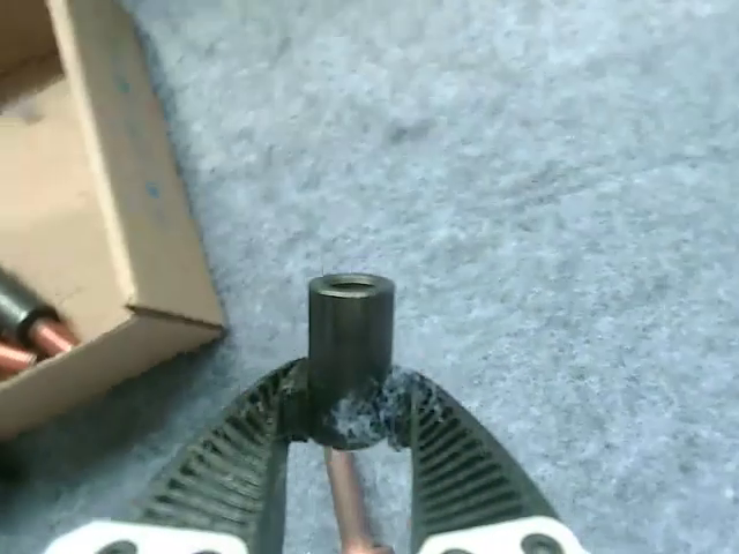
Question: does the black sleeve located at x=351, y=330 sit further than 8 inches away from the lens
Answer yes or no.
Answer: No.

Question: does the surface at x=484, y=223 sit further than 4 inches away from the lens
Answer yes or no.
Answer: Yes.

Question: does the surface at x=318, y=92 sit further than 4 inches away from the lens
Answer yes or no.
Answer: Yes.

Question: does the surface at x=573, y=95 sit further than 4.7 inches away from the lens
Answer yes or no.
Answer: Yes.

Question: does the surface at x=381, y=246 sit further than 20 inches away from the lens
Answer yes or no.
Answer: No.

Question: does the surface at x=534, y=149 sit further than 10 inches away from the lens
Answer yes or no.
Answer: No.

